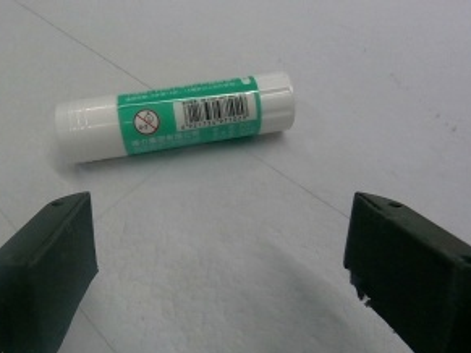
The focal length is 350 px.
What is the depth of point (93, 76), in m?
0.19
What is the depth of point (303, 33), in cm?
20.3
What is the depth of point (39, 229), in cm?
7.6
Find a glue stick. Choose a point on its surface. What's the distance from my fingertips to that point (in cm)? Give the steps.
Where the fingertips would meet: pixel (216, 214), depth ≈ 11.2 cm
Glue stick: pixel (152, 120), depth ≈ 13.9 cm
Ahead = object depth − fingertip depth = 13.9 − 11.2 = 2.7 cm
Right of the fingertips ≈ -2.3 cm
Down from the fingertips ≈ -3.5 cm
Straight-line distance = √(ahead² + right² + down²) = √(2.7² + (-2.3)² + (-3.5)²) = 5.0 cm
